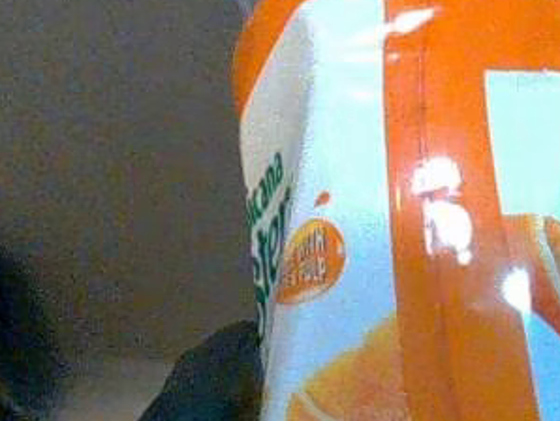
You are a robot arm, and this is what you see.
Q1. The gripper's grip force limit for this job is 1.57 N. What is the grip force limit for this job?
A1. 1.57 N.

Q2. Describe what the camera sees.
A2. A shiny orange and white package with pictures of orange fruit on it fills the right side of the view, seen close up and a little blurry. Behind it is a plain grey-brown surface, with dark shapes at the lower left and beside the package.

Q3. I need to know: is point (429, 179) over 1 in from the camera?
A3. yes

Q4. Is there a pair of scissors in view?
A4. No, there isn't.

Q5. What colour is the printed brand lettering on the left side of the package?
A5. Dark green.

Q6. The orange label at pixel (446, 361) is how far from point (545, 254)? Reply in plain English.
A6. Approximately 0.5 in.

